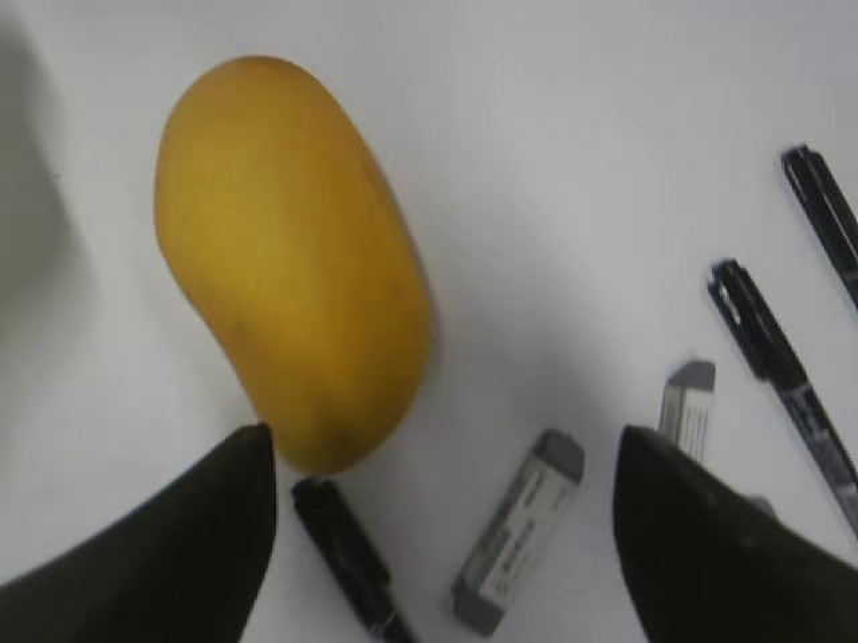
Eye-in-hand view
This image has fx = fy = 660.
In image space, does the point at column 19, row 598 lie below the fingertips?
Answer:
Yes.
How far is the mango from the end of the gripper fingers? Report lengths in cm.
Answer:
Close to 8.5 centimeters.
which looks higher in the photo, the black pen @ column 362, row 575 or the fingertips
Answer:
In the photo, the fingertips appear higher than the black pen @ column 362, row 575.
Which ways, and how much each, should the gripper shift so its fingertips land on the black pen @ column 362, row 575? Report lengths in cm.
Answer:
2.4 centimeters to the left, 8.3 centimeters down and 6.7 centimeters forward, relative to the hand.
